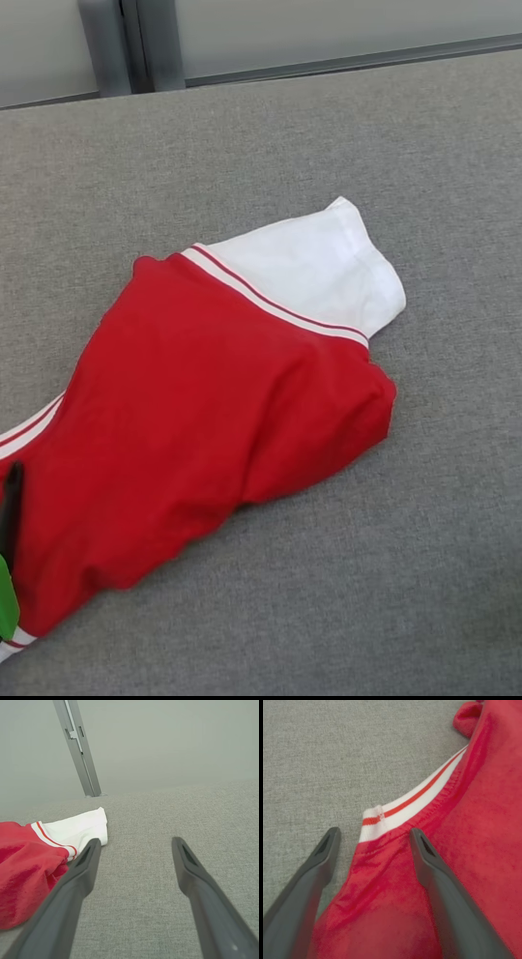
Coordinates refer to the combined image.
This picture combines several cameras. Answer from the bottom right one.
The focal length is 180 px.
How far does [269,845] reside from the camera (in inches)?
3.42

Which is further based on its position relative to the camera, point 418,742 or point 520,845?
point 418,742

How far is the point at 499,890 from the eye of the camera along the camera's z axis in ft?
0.313

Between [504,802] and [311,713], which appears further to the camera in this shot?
[311,713]

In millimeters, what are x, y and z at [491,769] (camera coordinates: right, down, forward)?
(67, -41, 127)

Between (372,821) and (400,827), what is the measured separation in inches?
0.67

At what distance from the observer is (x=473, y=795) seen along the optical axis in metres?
0.119

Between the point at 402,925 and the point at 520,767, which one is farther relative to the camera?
the point at 520,767

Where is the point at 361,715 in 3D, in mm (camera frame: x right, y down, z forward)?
(-27, -99, 147)

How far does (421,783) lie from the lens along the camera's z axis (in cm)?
11.9

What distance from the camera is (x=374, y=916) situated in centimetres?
8.4

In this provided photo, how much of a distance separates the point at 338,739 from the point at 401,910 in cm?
12.6

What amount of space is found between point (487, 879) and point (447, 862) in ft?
0.069

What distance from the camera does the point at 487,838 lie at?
0.354 ft

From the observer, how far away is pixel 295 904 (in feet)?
0.196

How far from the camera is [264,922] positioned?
5.3cm

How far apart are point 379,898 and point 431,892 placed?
0.085 ft
